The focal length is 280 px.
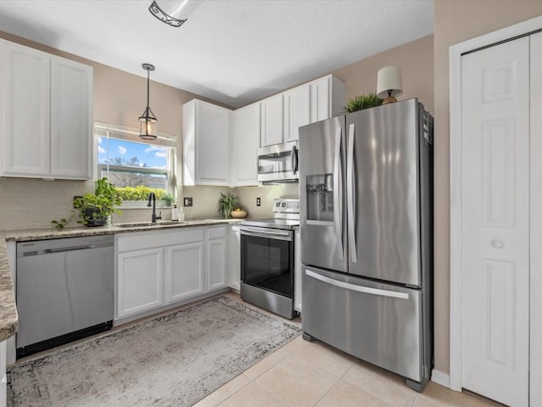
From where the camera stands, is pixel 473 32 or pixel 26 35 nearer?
pixel 473 32

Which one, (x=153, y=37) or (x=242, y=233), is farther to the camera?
(x=242, y=233)

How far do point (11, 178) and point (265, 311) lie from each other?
2.67m

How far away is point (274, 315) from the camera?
284 centimetres

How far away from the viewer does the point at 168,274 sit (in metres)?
2.88

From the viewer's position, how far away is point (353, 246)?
1956 millimetres

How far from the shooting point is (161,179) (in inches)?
141

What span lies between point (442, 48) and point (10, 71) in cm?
323

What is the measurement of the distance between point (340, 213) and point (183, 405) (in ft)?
5.11

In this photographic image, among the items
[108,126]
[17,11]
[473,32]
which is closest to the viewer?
[473,32]

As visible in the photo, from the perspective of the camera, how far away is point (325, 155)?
217cm

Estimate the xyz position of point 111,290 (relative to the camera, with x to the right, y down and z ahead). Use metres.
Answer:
(-1.43, 0.78, 2.49)

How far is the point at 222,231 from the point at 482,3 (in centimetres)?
301

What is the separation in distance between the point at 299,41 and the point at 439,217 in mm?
1980

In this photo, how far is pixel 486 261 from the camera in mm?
1637

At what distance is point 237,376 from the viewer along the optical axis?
186 centimetres

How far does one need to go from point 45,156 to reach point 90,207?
1.81 feet

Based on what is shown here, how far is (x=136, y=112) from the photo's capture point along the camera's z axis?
327cm

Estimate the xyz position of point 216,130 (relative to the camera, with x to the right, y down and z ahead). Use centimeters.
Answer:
(-73, -99, 373)

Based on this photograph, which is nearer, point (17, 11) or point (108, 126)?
point (17, 11)

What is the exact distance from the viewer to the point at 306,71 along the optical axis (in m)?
3.19

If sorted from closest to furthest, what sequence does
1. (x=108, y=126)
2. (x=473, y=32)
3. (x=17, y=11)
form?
1. (x=473, y=32)
2. (x=17, y=11)
3. (x=108, y=126)

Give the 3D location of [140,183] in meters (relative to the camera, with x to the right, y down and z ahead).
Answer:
(-1.60, -0.25, 3.38)
